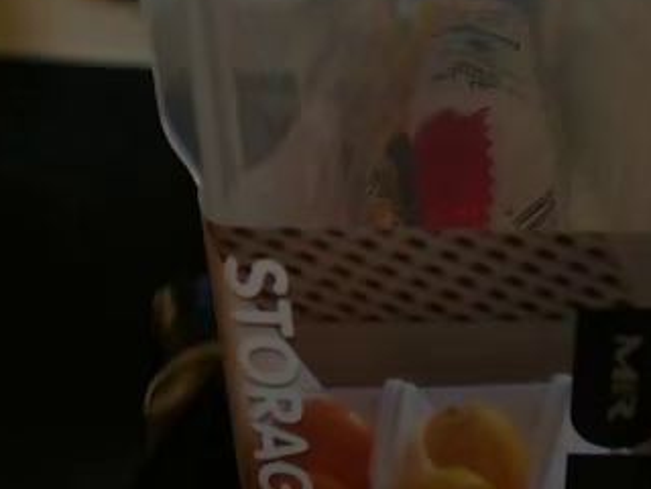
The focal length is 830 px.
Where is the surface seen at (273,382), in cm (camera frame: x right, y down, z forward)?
(-0.4, 1.0, 6.4)

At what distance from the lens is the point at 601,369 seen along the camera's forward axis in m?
0.06

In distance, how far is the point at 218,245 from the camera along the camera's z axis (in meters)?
0.06

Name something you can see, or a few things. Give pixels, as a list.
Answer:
- clear plastic storage container (595, 253)

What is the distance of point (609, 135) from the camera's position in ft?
0.34

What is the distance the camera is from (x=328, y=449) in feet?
0.21

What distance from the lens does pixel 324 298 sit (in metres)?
0.06

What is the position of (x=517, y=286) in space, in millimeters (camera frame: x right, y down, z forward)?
(14, 3, 60)

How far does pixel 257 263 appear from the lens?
62mm

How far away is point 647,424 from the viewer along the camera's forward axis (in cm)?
6.3

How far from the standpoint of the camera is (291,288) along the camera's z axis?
62 millimetres
